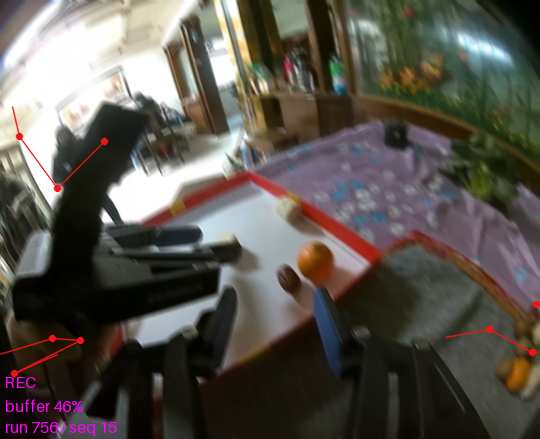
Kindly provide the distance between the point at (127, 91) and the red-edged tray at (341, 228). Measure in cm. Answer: 520.3 cm
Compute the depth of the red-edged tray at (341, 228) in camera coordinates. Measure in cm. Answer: 20.5 cm
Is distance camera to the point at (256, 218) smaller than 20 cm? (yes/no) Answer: No
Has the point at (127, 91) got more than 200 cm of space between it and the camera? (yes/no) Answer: Yes
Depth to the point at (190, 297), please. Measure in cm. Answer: 10.0 cm
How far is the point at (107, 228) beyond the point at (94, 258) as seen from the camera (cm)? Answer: 5.6 cm
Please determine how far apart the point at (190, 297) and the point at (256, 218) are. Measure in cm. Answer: 18.6 cm
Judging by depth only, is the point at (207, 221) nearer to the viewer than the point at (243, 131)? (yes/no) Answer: Yes
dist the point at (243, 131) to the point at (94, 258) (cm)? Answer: 232.6 cm
